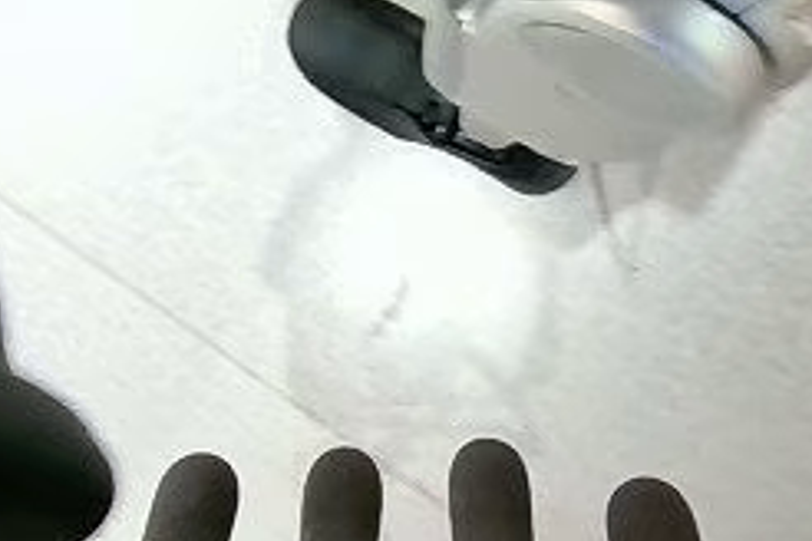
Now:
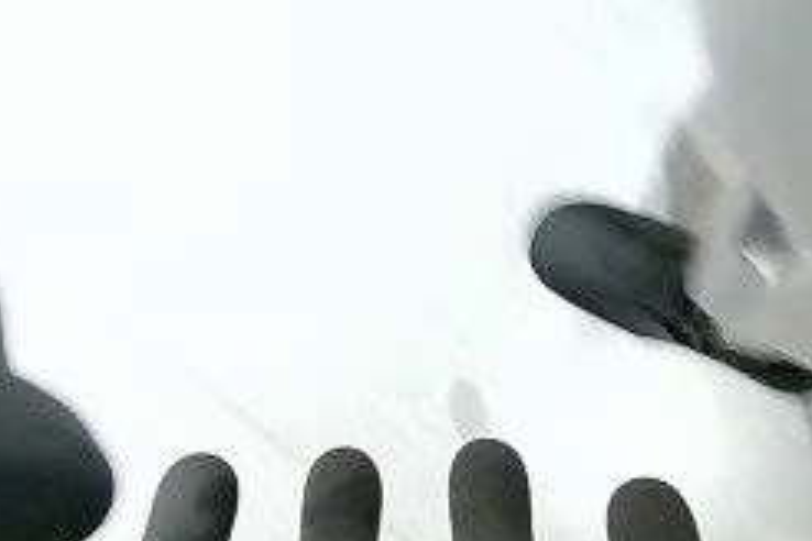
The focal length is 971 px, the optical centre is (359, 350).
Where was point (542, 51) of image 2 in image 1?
out of view
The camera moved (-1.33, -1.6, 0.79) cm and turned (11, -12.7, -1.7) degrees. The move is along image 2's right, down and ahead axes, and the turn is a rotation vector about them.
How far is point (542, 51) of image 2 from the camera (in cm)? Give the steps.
Match in image 1: out of view, so can't triangulate
Estimated depth: about 63.4 cm
